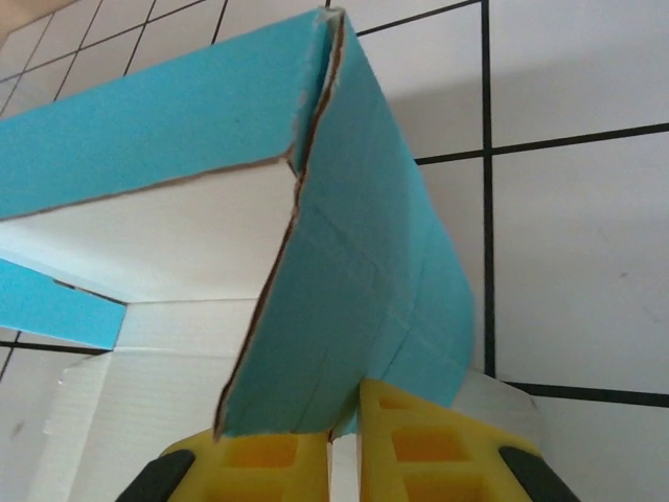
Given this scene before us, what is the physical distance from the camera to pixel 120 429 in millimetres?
208

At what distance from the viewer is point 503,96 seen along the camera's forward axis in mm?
191

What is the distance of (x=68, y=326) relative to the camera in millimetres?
204

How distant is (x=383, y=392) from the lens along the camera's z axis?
0.084 metres

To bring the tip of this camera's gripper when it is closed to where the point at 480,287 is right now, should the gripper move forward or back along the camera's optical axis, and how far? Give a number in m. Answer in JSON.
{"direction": "forward", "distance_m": 0.068}

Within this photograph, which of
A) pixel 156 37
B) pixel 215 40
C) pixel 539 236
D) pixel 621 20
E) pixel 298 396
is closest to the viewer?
pixel 298 396

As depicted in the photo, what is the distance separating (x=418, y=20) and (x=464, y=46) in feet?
0.129

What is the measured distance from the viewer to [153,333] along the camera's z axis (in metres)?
0.225

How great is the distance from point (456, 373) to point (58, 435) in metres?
0.219

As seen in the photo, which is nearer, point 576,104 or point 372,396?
point 372,396

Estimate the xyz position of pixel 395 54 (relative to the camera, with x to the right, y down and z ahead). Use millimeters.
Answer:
(35, -112, 230)

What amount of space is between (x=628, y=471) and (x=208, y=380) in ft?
0.546

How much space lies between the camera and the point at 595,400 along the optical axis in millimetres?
132

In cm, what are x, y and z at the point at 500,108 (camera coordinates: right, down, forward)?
(7.7, -6.8, 18.9)

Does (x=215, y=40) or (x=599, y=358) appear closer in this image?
(x=599, y=358)

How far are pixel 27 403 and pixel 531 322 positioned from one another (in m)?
0.281

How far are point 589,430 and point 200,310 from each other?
17.7cm

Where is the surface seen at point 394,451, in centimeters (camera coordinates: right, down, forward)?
(0.9, 3.0, 6.3)

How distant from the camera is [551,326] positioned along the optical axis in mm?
146

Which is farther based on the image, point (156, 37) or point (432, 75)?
point (156, 37)

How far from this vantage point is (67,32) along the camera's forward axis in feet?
1.510

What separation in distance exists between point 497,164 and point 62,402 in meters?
0.264

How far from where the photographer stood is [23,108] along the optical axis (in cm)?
42.8

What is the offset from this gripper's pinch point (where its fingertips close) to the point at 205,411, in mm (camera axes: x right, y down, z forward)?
(-62, 38, 99)

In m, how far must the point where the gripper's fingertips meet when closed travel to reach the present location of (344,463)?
0.078

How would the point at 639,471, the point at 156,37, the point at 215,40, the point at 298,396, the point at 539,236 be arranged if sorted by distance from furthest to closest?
the point at 156,37 > the point at 215,40 > the point at 539,236 > the point at 639,471 > the point at 298,396

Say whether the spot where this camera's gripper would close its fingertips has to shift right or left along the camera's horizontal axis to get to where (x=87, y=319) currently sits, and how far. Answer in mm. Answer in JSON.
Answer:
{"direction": "left", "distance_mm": 131}
